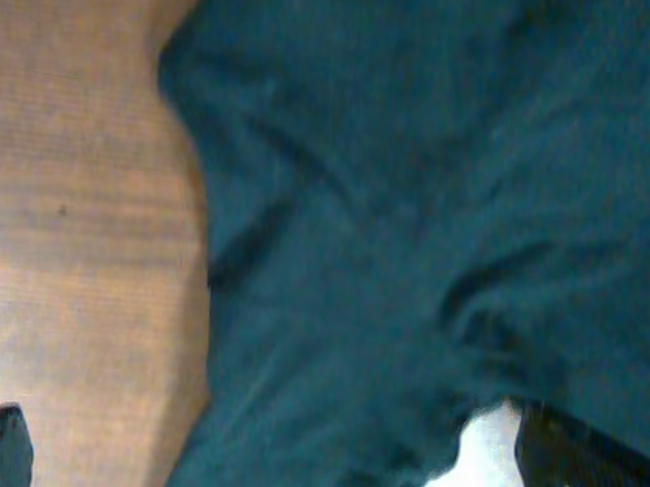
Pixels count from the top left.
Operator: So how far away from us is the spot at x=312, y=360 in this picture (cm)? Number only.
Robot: 19.4
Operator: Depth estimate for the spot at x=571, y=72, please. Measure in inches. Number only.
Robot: 7.4
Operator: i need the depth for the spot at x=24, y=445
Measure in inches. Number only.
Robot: 3.5
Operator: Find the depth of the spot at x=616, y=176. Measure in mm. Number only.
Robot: 204
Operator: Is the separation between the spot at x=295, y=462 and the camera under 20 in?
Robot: yes
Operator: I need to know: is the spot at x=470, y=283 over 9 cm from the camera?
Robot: yes
